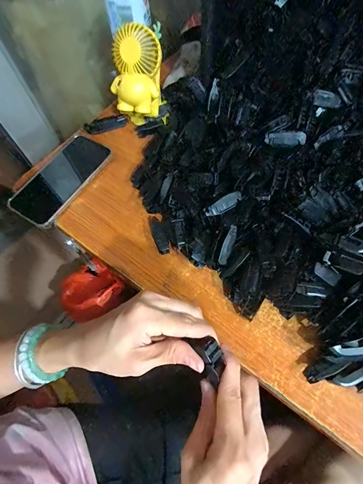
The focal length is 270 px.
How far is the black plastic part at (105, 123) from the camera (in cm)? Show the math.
Endpoints: (83, 128), (127, 119)
Physical span ≈ 7.9 cm
Apparent span = √((127 − 83)² + (128 − 119)²) = 45 px
Distance = focal length × physical span ÷ apparent span = 270 × 7.9 ÷ 45 = 47.4 cm
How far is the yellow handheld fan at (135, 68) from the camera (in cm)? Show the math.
Endpoints: (135, 22), (135, 125)
Physical span ≈ 15.7 cm
Apparent span = 125 − 22 = 103 px
Distance = focal length × physical span ÷ apparent span = 270 × 15.7 ÷ 103 = 41.2 cm
